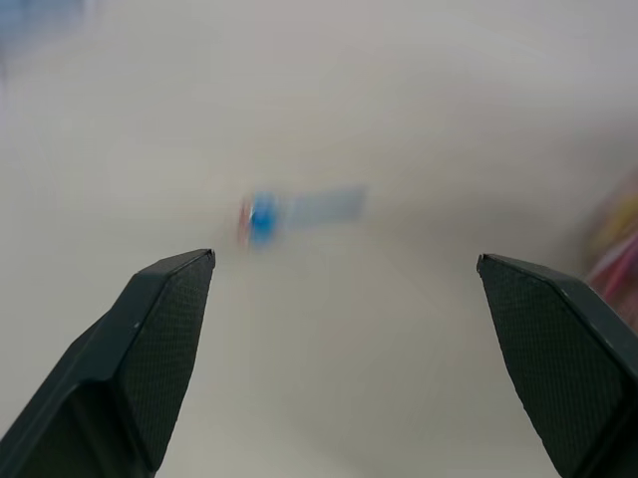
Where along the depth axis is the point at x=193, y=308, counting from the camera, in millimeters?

It's 88 mm away.

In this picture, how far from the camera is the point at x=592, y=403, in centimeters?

6.2 cm.

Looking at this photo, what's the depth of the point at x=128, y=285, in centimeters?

Estimated at 7.3 cm.

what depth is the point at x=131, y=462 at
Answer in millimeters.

Depth: 65 mm.

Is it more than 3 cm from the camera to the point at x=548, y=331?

yes

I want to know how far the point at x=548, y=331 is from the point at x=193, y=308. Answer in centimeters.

7.2 cm or so.

